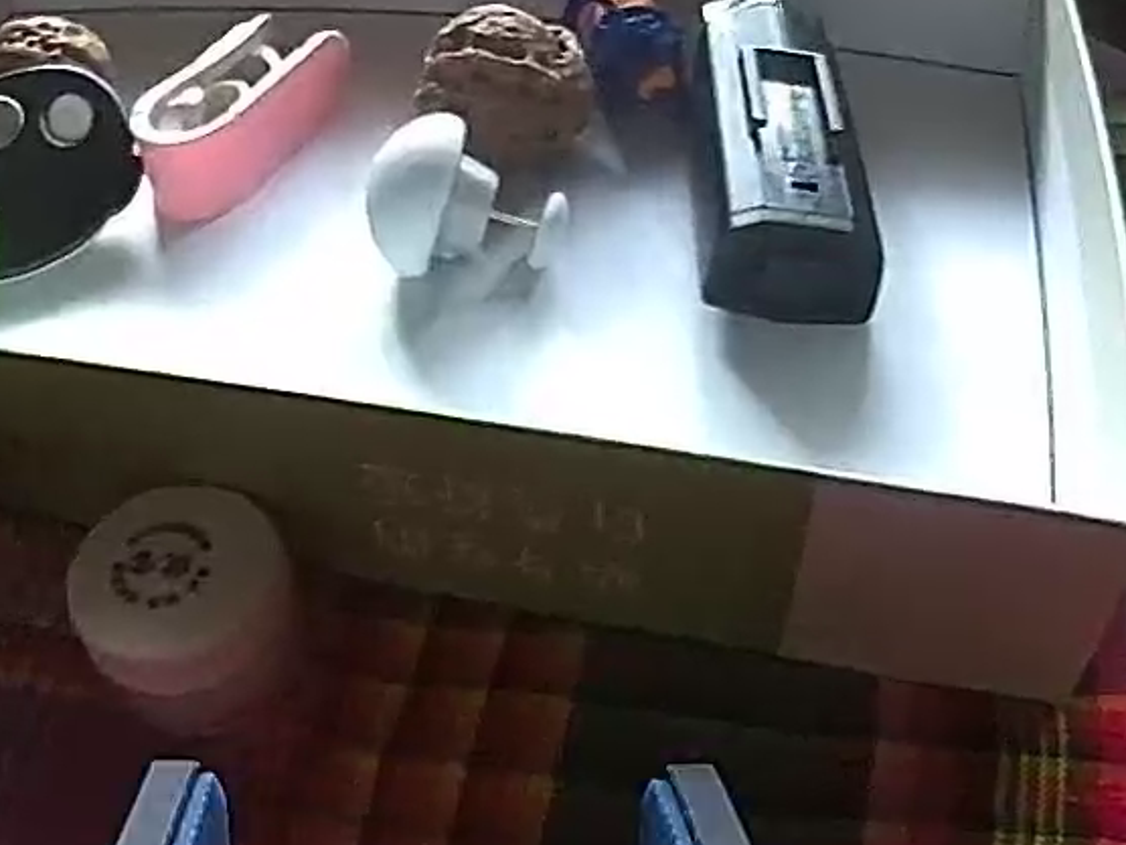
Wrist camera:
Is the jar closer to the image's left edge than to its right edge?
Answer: Yes
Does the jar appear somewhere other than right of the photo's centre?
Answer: Yes
